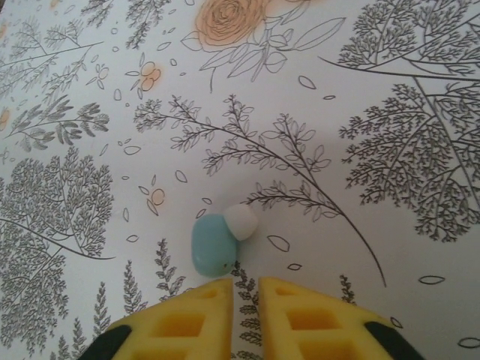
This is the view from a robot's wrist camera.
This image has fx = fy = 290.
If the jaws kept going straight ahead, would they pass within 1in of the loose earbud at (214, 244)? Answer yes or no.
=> yes
